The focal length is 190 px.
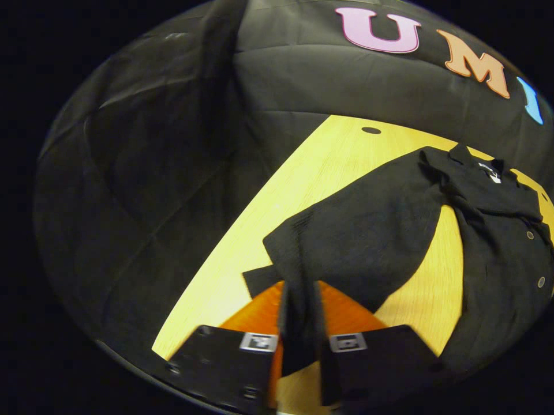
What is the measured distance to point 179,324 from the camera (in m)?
0.111

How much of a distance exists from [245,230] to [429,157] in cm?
31.9

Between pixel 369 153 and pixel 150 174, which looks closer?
pixel 369 153

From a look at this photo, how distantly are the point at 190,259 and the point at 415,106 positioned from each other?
3.148 ft

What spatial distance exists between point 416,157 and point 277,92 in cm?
56.1

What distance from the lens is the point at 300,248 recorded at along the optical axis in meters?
0.159

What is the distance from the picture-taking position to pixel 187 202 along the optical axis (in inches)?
20.52

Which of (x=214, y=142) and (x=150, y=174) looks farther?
(x=214, y=142)

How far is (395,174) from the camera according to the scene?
22.1 centimetres

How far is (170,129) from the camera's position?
0.395 meters

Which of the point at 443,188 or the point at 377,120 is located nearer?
the point at 443,188

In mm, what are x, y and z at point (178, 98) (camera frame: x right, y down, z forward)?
(-291, -339, 370)

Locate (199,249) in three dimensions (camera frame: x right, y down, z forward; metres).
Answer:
(-0.271, 0.163, 0.582)

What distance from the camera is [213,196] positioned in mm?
614

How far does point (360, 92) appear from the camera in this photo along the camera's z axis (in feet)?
1.481

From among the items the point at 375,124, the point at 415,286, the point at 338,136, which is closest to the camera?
the point at 415,286

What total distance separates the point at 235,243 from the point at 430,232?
20.7cm

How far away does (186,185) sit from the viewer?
0.505m

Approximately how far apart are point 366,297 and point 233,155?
66.8cm

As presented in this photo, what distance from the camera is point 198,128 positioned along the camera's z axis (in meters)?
0.485

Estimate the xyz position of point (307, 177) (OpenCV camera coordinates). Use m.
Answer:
(0.041, -0.046, 0.243)

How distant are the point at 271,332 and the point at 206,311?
8.2cm

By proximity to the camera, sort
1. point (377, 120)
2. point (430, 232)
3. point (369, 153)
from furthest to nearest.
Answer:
point (377, 120) > point (369, 153) > point (430, 232)
